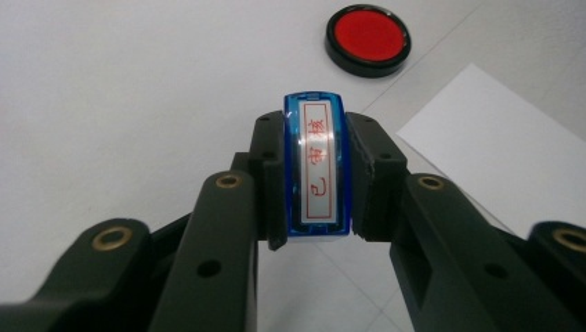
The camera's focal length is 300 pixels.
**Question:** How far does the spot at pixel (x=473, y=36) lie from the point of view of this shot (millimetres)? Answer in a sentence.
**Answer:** The spot at pixel (x=473, y=36) appears at a camera distance of 263 mm.

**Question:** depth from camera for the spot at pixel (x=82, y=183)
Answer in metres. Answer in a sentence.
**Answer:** From where the picture was taken, the spot at pixel (x=82, y=183) is about 0.18 m away.

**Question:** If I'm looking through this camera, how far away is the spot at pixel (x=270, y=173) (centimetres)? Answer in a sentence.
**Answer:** Looking through the camera, the spot at pixel (x=270, y=173) is about 9 cm away.

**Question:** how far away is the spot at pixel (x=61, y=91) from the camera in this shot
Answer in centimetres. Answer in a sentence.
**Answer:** From the viewpoint of this photo, the spot at pixel (x=61, y=91) is 21 cm away.

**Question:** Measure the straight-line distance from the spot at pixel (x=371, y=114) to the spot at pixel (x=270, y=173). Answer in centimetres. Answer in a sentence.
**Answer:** Between the spot at pixel (x=371, y=114) and the spot at pixel (x=270, y=173), the distance is 15 cm.

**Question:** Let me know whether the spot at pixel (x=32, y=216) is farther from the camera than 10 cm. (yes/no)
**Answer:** yes

